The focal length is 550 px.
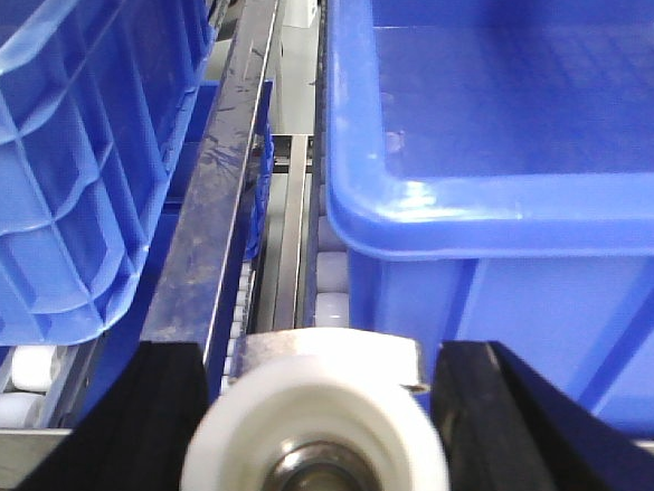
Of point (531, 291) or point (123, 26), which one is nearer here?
point (531, 291)

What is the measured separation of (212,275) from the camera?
0.994 ft

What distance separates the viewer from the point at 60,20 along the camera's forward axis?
24.4 cm

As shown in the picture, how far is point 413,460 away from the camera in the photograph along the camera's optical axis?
0.086 m

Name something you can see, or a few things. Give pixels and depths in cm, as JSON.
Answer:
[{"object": "white wheel", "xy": [36, 367], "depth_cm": 32.9}]

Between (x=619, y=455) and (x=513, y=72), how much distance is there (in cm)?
48.4

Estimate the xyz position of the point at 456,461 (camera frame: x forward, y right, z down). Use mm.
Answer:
(90, 21, 34)

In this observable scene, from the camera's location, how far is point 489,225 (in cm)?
15.7

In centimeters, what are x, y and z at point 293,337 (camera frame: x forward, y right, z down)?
(12.7, -0.8, 2.1)

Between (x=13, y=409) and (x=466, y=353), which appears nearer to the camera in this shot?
(x=466, y=353)

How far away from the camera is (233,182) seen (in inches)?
14.31

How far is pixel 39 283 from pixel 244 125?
7.54 inches

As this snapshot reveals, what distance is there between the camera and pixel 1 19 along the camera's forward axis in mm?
524

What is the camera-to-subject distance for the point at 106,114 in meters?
0.298

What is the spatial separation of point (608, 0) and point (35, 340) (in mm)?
566

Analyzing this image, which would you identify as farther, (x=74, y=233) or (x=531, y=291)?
(x=74, y=233)

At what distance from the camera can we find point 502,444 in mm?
81

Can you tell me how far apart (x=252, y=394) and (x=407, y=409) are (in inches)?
1.00
